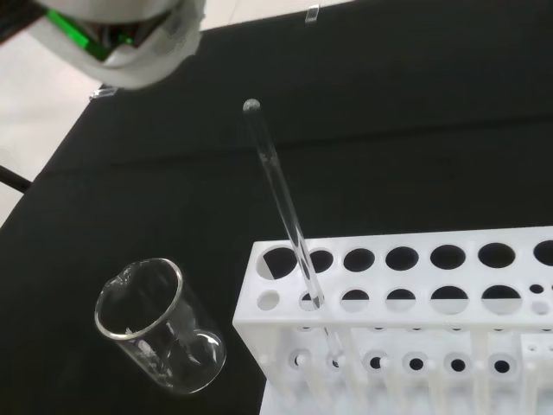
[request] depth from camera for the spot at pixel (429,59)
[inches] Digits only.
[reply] 25.6
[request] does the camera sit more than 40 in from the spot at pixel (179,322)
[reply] No
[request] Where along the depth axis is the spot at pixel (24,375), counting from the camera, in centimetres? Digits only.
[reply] 48.7
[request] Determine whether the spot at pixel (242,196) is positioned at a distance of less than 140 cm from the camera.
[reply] Yes
